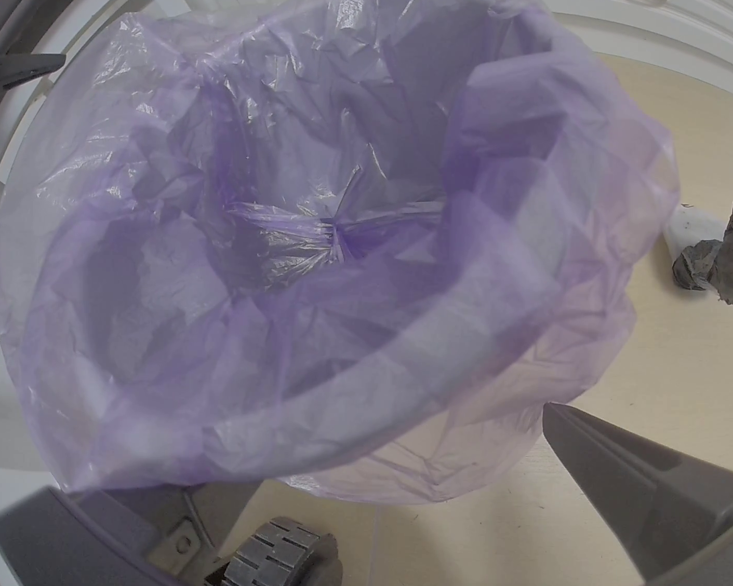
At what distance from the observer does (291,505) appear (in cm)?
26.4

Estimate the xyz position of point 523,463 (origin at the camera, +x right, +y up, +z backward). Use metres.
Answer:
(0.143, -0.167, -0.205)

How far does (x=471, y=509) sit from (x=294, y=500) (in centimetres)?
19.2

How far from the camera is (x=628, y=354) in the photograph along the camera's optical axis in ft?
0.633

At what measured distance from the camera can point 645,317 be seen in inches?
7.63

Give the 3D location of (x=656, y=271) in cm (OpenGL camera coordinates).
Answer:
(32.6, 1.9, -19.7)

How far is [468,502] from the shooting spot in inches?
8.32

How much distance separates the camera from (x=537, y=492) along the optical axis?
0.191 m

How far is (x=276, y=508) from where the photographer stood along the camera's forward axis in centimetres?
26.7

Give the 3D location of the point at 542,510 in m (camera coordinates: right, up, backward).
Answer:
(0.159, -0.216, -0.183)

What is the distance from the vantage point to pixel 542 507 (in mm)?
184

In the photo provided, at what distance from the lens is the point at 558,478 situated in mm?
187

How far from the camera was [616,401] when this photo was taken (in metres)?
0.186
